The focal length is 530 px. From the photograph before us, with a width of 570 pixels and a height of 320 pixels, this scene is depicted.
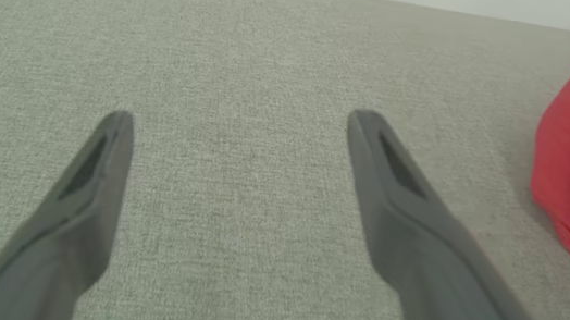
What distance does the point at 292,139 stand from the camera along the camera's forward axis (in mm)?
283

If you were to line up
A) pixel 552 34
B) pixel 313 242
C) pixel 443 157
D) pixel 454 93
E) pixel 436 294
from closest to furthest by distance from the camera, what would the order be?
pixel 436 294 < pixel 313 242 < pixel 443 157 < pixel 454 93 < pixel 552 34

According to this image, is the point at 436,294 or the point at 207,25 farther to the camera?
the point at 207,25

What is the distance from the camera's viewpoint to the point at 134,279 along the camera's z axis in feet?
0.681

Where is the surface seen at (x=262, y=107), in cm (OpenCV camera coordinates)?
(-1.2, -3.0, 29.7)

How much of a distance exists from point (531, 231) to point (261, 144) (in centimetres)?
14.1

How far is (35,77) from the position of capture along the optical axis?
10.78 inches

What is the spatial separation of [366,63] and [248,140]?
13.1 centimetres

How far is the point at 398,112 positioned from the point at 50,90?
0.202 meters

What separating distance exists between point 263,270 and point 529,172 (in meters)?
0.175

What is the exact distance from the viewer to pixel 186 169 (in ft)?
0.820

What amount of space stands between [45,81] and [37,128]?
1.60 inches

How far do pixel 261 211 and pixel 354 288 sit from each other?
2.03 inches

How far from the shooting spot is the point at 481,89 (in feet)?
1.225

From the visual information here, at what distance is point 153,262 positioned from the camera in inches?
8.41

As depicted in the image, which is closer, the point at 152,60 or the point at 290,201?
the point at 290,201

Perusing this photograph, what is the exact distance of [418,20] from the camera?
463mm

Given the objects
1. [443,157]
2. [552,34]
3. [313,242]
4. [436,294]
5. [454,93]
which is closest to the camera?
[436,294]

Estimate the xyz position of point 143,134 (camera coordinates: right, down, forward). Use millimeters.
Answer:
(-71, -13, 260)

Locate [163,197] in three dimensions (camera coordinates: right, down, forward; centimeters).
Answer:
(-5.4, 1.7, 23.6)

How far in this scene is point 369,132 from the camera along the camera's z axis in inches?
4.05

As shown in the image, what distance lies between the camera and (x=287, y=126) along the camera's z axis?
0.289 m

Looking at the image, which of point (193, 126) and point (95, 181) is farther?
point (193, 126)
